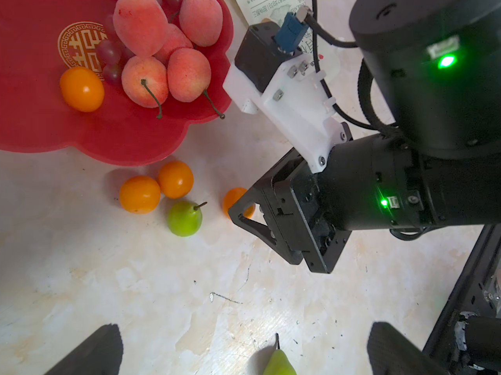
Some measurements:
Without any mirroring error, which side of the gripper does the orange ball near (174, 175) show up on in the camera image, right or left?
left
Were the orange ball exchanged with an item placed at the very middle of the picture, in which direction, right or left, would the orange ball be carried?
right
